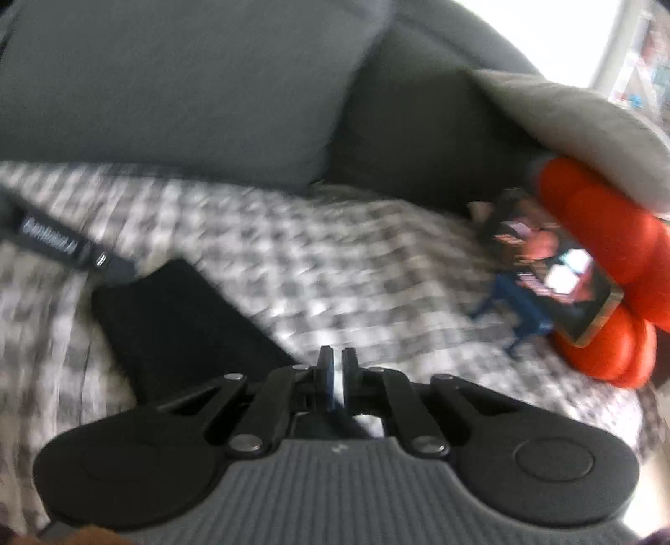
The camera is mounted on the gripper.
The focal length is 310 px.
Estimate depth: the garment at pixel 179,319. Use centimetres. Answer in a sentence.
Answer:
From the lens, the garment at pixel 179,319 is about 17.8 centimetres away.
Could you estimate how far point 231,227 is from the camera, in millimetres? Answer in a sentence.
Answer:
Looking through the camera, point 231,227 is about 275 millimetres away.
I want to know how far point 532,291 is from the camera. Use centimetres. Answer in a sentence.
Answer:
From the lens, point 532,291 is about 24.3 centimetres away.
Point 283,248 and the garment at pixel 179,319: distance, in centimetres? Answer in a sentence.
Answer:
A straight line from point 283,248 to the garment at pixel 179,319 would be 12.3 centimetres long.
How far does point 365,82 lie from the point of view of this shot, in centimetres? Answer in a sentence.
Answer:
Point 365,82 sits 35.7 centimetres from the camera.
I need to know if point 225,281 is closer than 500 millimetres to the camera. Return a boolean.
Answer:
True
